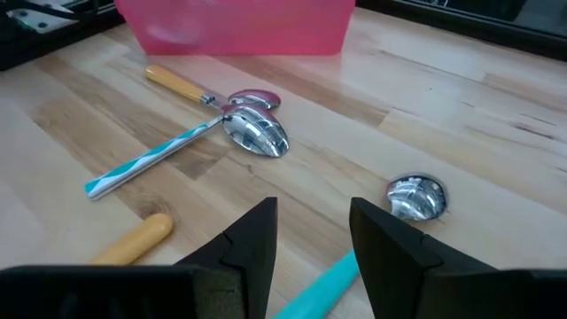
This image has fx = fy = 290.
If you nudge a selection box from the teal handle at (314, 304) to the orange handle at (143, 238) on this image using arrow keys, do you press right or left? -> left
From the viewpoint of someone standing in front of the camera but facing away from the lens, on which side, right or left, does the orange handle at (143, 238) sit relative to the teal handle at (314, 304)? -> left
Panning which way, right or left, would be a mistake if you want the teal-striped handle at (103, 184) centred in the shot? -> right
